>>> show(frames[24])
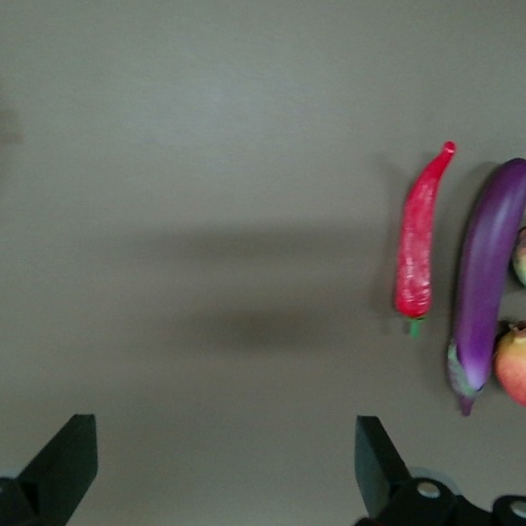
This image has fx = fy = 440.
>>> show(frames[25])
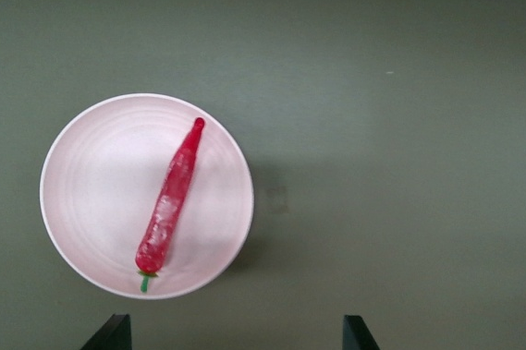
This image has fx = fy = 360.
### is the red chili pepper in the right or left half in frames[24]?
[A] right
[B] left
[A]

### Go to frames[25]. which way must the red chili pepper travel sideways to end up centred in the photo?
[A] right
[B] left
[A]

